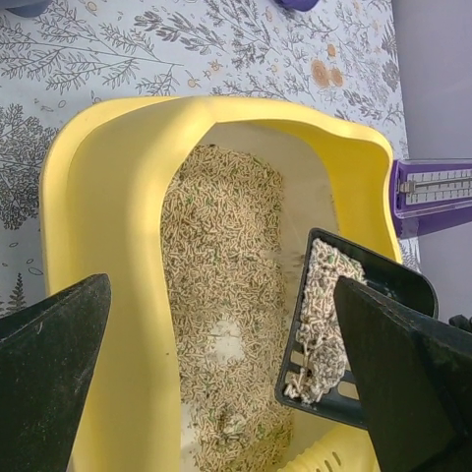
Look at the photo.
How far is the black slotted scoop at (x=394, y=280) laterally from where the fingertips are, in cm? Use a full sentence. Taken left-right from the claw, the black slotted scoop at (x=394, y=280) is located 11.0 cm to the right.
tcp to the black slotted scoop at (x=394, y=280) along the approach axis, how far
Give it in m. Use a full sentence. Measured along the approach axis, the fingertips are short of the black slotted scoop at (x=394, y=280) by 0.058 m.
